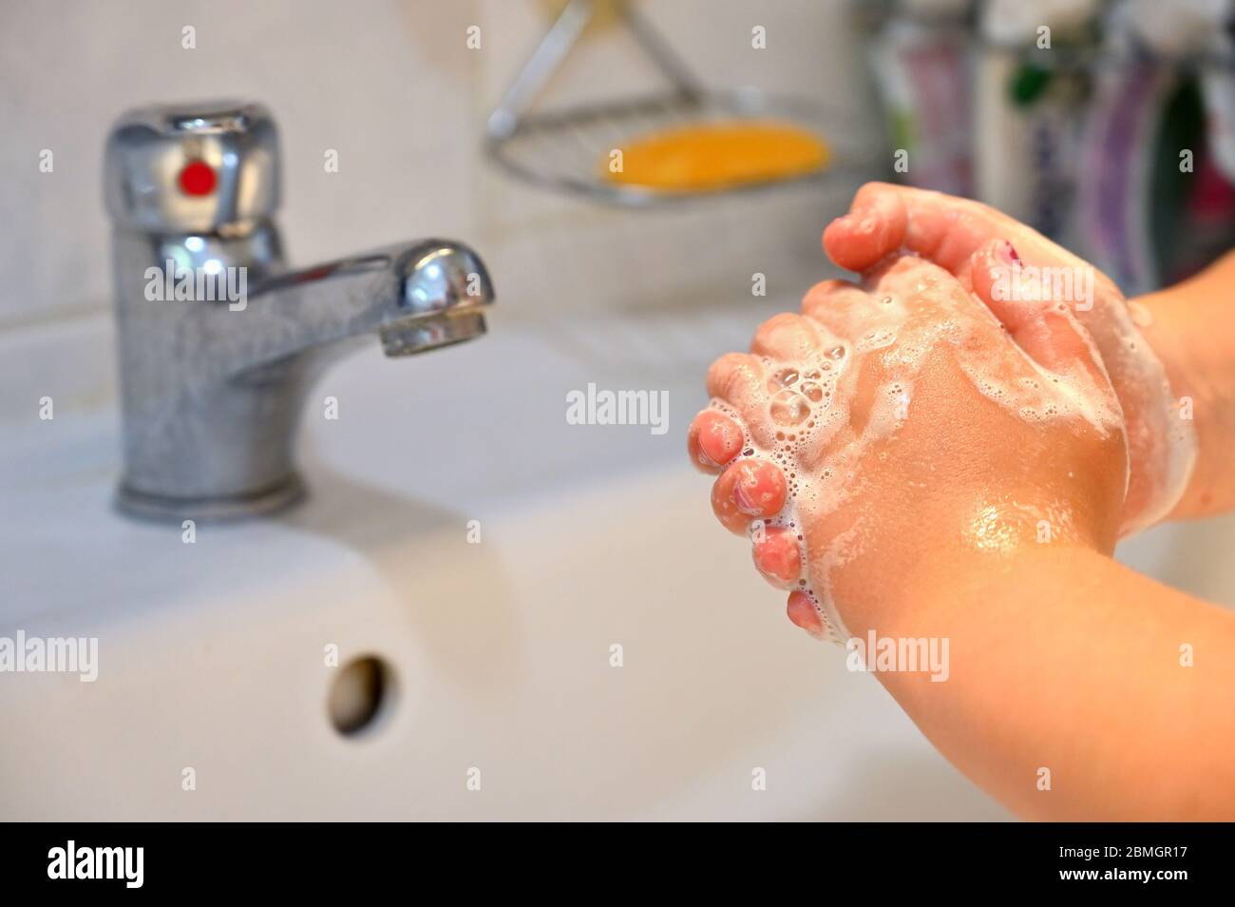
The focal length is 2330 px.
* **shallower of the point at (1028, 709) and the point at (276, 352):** The point at (1028, 709).
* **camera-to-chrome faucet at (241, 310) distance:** 720 millimetres.
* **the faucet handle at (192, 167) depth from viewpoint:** 701 millimetres.
